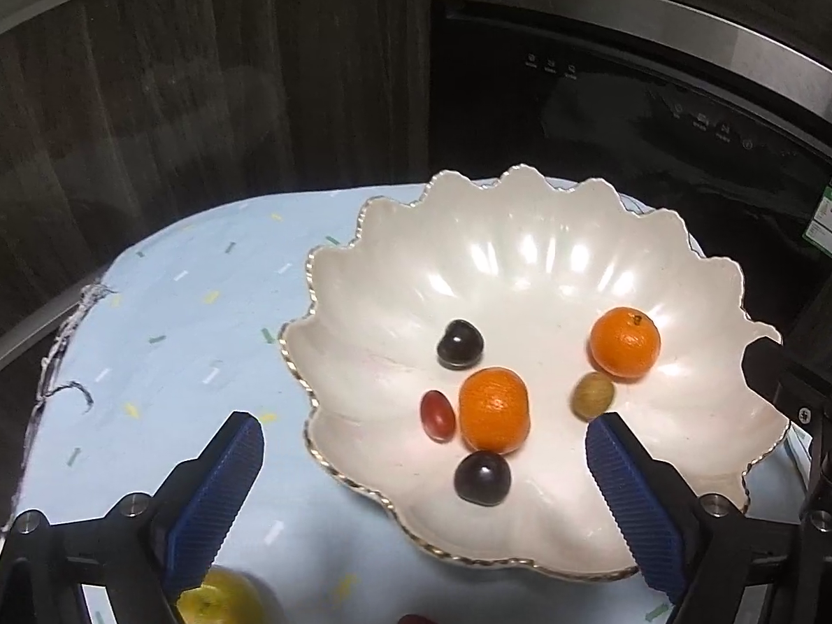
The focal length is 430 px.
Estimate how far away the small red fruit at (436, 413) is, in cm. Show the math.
Real size: about 2.9 cm
Edges: (432, 390), (443, 443)
Size in the image = sqrt((443 - 432)^2 + (443 - 390)^2) = 54 px
Depth = focal length * real size / size in the image = 430 * 2.9 / 54 = 23.1 cm
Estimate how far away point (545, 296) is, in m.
0.304
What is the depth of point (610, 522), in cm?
17.7
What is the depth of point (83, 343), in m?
0.264
